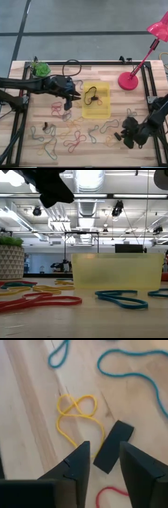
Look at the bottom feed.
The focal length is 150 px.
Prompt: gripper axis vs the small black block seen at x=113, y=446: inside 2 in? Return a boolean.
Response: True

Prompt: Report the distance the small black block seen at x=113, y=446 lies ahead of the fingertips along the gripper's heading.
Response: About 4.2 cm.

